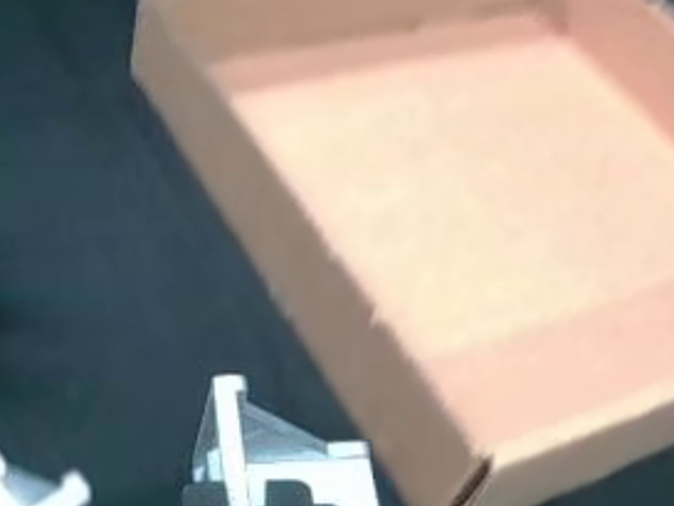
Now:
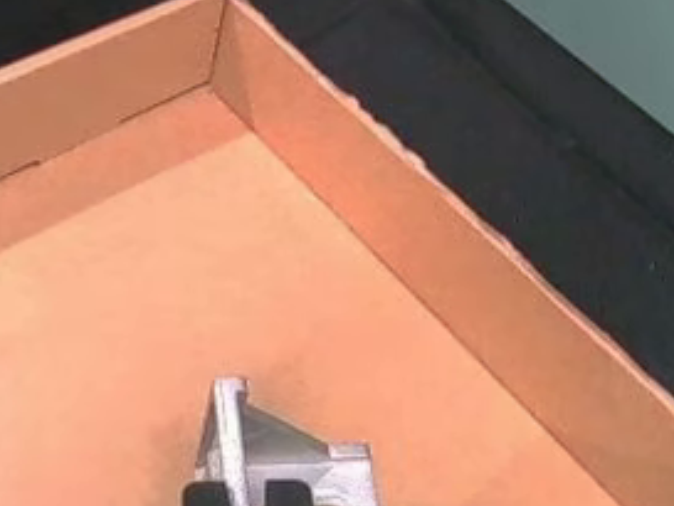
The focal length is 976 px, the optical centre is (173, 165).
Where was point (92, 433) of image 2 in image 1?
[461, 170]
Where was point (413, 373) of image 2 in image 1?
out of view
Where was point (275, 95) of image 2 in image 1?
[590, 9]
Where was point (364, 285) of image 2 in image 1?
[645, 139]
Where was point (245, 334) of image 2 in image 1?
[561, 145]
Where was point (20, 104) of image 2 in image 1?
out of view
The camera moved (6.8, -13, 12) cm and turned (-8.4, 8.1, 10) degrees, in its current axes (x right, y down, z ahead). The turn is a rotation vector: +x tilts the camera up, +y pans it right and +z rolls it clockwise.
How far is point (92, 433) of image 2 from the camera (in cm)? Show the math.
Match in image 1: (461, 170)
Lens distortion: small
Without the rotation = (461, 170) rotated by (8.4, -8.1, -10) degrees = (304, -9)
Shift in y = -9 − 433 = -442 px
Pixels from centre = -9 − 165 = -174 px
Depth = (focal length × move down − pixels from centre × move ahead) ÷ shift = (976 × (-13) − (-174) × 12) ÷ (-442) = (-12688 − (-2088)) ÷ (-442) = -10600 ÷ (-442) = 24.0 cm
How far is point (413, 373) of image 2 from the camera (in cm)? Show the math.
Match in image 1: out of view, so can't triangulate
Depth by eye ≈ 26.3 cm
